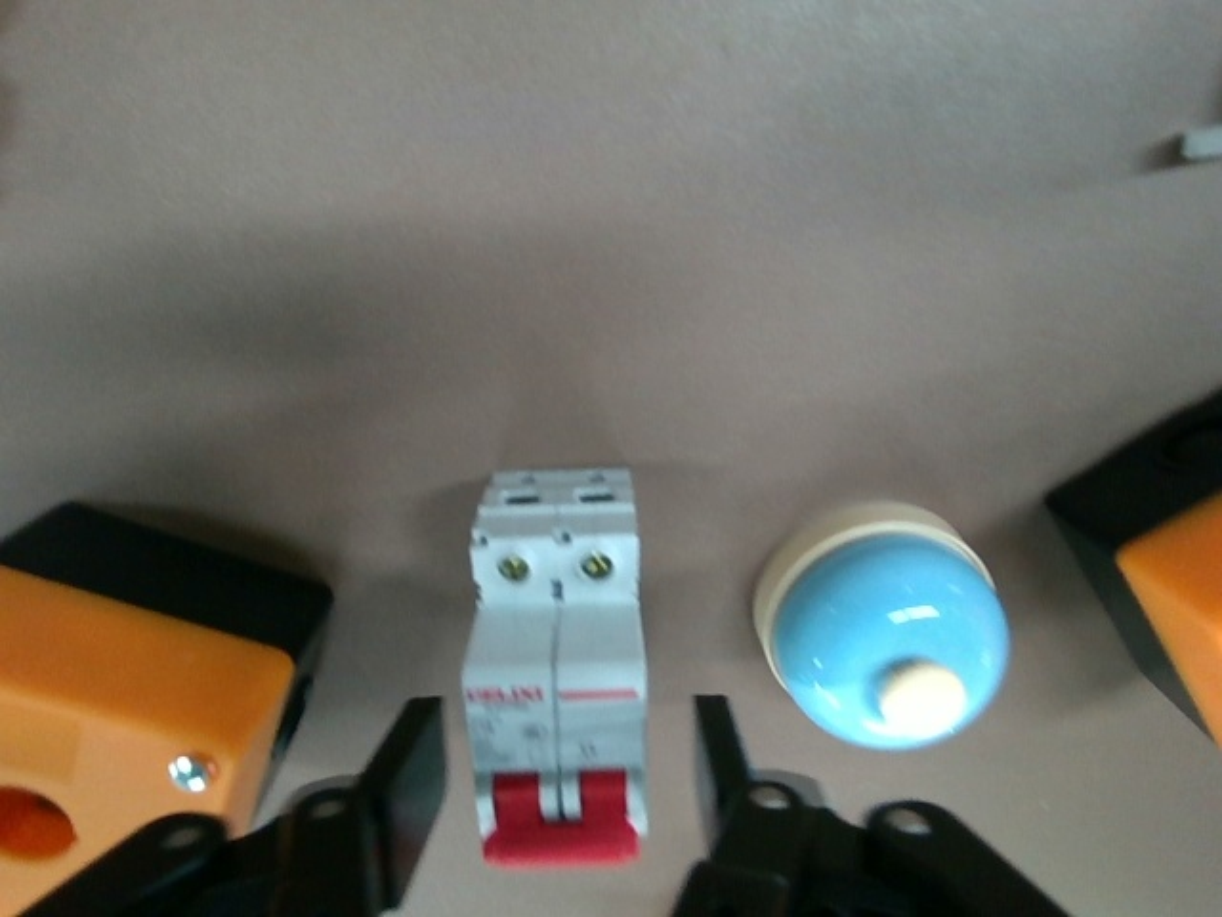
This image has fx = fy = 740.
Operator: To set a block down between the breaker and the pale blue dome in the image, which side of the breaker should it go on, right or left?
Robot: Right
Operator: Listing them right to left as the camera sees them, which should I name first, the pale blue dome or the breaker?
Robot: The pale blue dome
